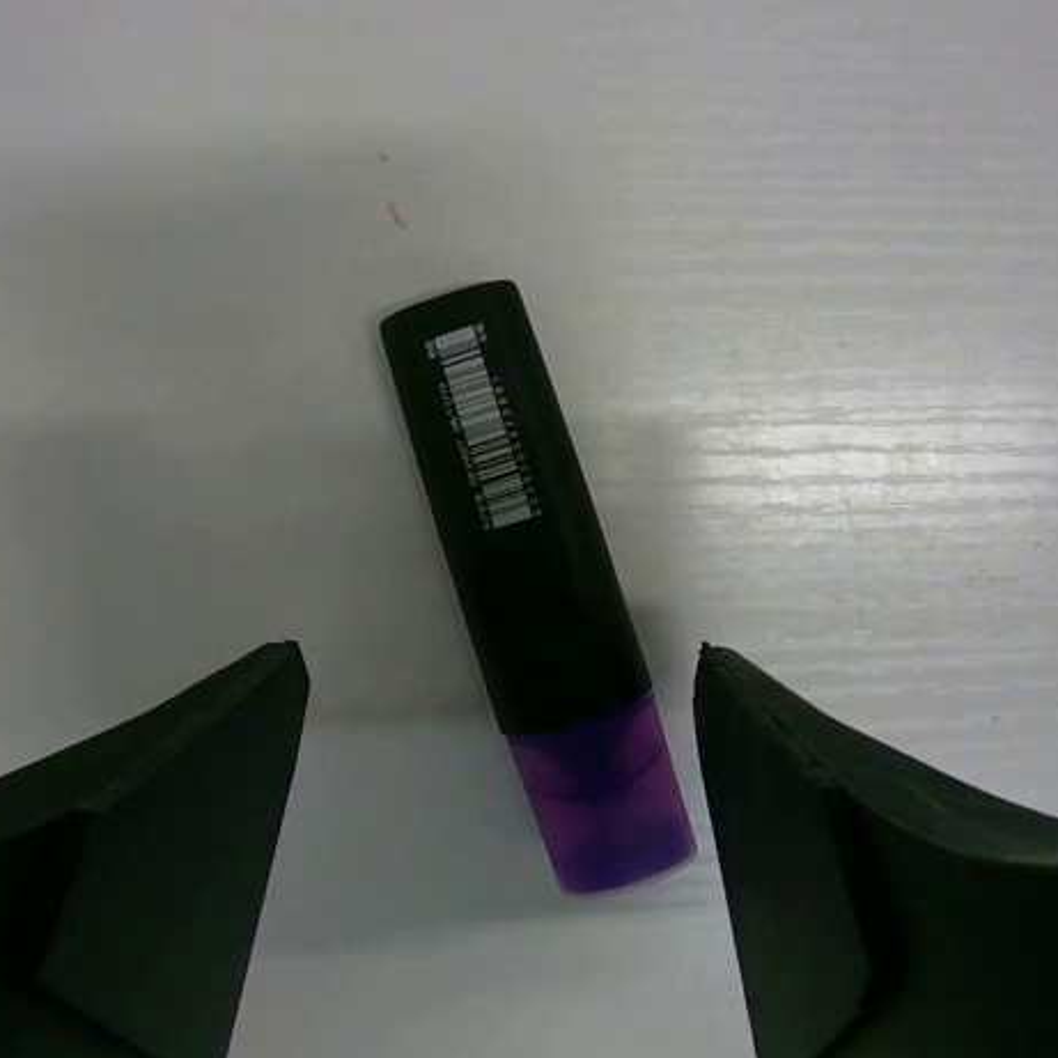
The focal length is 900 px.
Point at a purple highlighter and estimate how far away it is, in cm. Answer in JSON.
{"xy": [535, 586], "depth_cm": 14.7}
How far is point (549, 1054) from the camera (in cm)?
17.7
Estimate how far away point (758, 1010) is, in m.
0.109
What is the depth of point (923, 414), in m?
0.156
